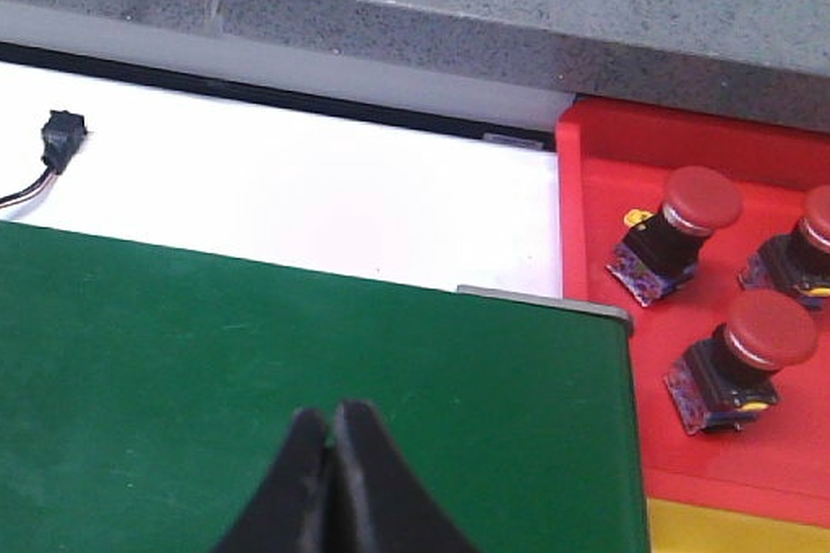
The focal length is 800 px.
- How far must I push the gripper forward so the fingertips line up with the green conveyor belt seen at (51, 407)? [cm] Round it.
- about 17 cm
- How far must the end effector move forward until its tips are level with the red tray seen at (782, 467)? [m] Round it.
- about 0.23 m
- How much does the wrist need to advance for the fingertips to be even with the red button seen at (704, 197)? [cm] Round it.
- about 28 cm
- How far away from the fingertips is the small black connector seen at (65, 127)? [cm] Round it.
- about 41 cm
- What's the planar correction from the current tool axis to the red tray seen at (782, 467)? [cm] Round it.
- 21 cm right; 16 cm down
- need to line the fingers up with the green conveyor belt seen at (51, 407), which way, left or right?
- left
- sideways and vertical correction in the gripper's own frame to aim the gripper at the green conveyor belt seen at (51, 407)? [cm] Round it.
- 11 cm left; 9 cm down
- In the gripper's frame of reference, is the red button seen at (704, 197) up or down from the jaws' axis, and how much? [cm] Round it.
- 4 cm down
